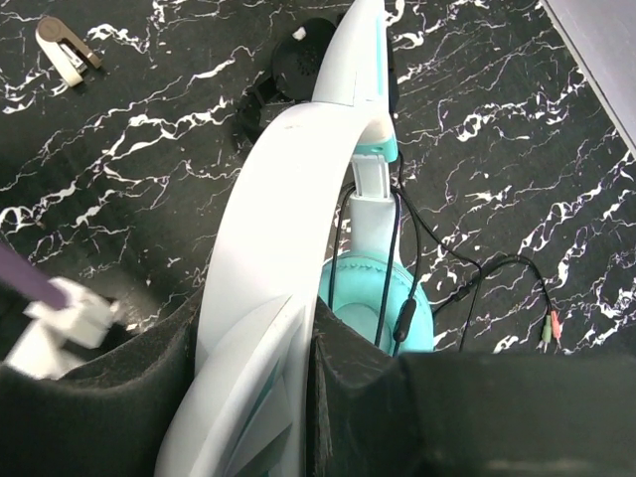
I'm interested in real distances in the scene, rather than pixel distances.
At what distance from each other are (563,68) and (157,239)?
1.828 ft

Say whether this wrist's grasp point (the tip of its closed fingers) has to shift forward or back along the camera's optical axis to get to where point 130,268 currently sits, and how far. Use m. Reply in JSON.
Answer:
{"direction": "forward", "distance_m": 0.304}

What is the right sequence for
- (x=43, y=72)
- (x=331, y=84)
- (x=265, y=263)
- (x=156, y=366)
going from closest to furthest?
(x=156, y=366)
(x=265, y=263)
(x=331, y=84)
(x=43, y=72)

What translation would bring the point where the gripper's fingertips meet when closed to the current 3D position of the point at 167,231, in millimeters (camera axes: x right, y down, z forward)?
(-145, -27, 315)

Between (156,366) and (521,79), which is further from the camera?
(521,79)

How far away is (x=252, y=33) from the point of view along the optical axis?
0.49m

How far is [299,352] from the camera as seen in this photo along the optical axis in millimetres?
98

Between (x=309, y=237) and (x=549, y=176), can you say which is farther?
(x=549, y=176)

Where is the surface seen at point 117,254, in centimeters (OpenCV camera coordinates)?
(-21.8, 1.8, 44.9)

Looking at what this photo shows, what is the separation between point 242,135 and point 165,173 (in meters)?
0.10

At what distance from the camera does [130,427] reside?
0.204 ft

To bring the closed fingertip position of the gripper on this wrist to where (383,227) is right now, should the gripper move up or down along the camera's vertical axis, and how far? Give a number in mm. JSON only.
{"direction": "up", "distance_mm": 25}

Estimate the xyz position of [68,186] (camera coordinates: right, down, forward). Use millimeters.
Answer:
(-270, -56, 440)

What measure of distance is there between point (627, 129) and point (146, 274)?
639mm

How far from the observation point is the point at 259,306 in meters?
0.10

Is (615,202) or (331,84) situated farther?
(615,202)

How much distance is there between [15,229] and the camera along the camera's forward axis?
16.76 inches

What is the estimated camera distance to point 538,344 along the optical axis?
0.56m

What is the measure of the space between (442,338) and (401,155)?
22.4 cm

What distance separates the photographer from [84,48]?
16.86 inches

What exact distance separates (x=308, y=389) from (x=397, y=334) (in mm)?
130

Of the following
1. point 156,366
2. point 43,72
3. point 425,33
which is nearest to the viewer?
point 156,366

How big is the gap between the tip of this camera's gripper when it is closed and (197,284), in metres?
0.34

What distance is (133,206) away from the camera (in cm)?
45.5

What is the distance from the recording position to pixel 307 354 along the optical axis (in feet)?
0.33

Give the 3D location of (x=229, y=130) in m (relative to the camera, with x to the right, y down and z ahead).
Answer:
(-0.102, -0.122, 0.483)

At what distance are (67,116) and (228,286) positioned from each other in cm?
44.9
